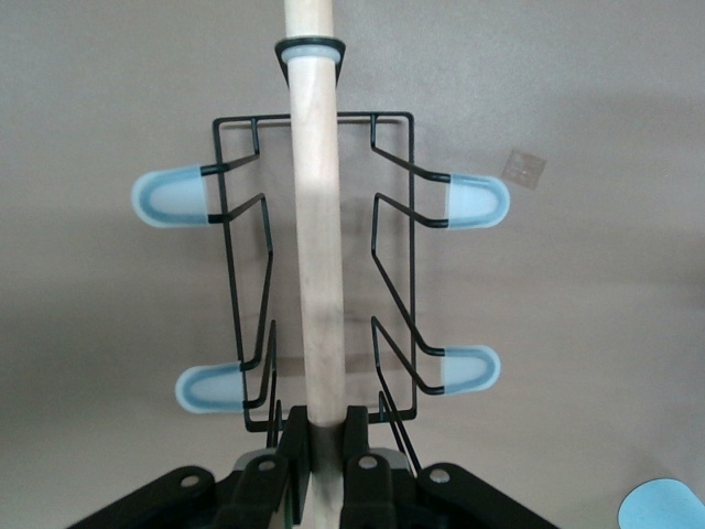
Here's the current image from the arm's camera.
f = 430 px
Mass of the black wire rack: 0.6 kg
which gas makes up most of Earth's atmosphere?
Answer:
Nitrogen makes up most of it, at about 78%.
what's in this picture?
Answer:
A pale wooden rod runs up from between black gripper fingers, over a black wire rack with light blue tips lying on a plain grey surface.
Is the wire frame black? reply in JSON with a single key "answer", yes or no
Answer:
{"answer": "yes"}
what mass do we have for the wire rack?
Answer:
The wire rack's mass is 0.6 kg.
Give an estimate of the distance between the wooden rod at <316, 231> and the spot at <289, 436>. Answer in m.
Answer:
approx 0.067m
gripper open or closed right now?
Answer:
It's closed around the pale wooden rod.
